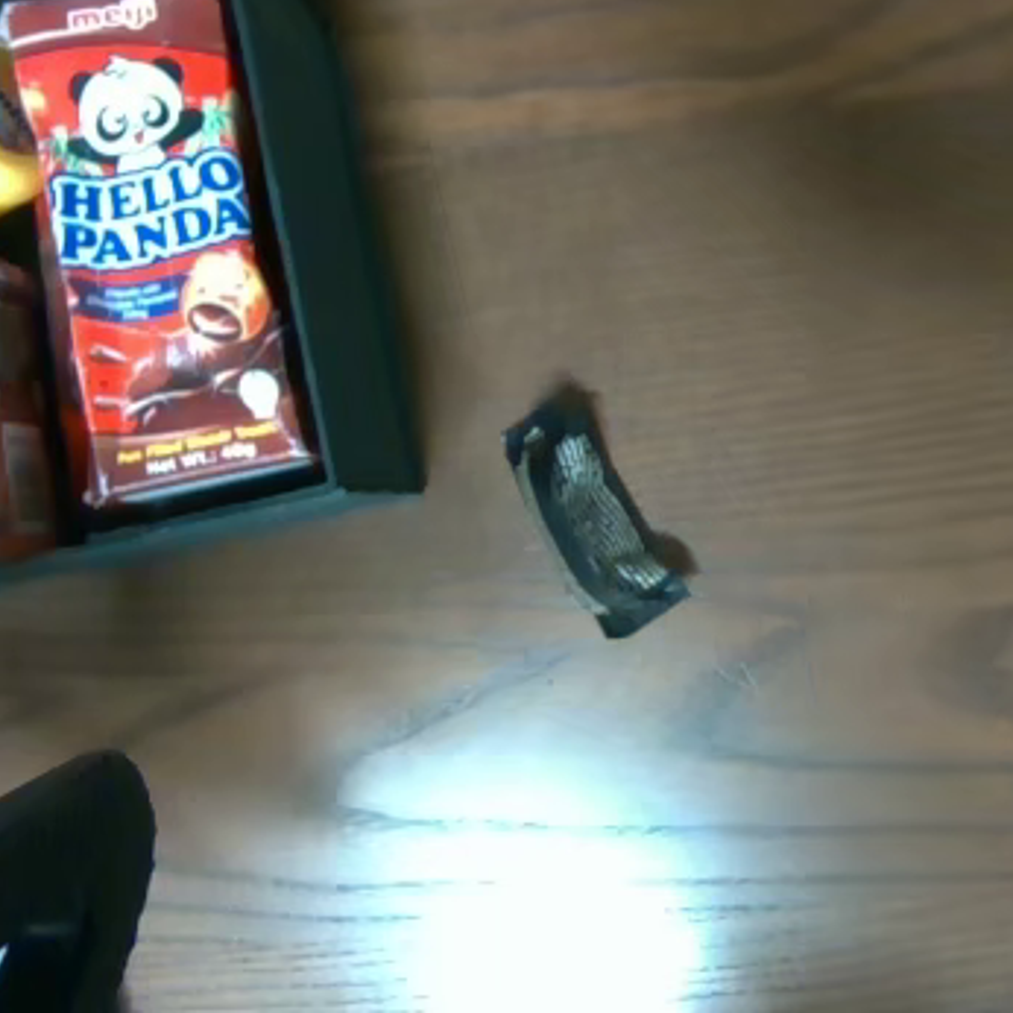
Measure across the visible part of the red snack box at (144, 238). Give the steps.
True span ≈ 5.9 cm
Edges: (44, 259), (250, 217)
Span in the image = √((250 - 44)² + (259 - 217)²) = 210 px
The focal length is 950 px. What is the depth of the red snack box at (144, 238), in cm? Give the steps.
Distance = focal length · true span / span in the image = 950 · 5.9 / 210 = 26.7 cm
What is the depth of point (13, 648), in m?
0.356
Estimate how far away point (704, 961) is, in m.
0.330
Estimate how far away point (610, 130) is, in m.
0.339
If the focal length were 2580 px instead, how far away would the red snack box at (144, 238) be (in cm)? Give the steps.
Distance = focal length · true span / span in the image = 2580 · 5.9 / 210 = 72.5 cm
